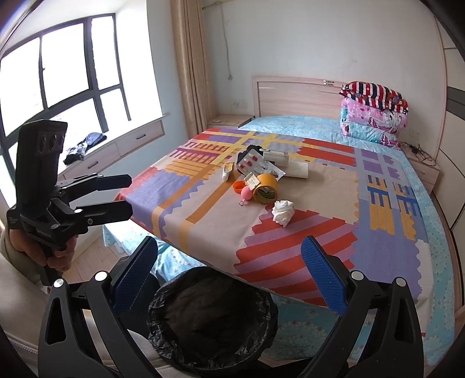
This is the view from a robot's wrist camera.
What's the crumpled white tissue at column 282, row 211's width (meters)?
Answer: 0.038 m
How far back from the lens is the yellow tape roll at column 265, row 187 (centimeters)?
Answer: 32.0 cm
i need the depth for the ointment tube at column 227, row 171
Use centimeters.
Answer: 45.3 cm
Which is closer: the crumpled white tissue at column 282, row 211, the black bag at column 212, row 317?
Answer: the crumpled white tissue
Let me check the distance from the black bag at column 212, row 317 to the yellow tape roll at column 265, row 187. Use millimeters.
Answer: 357 mm
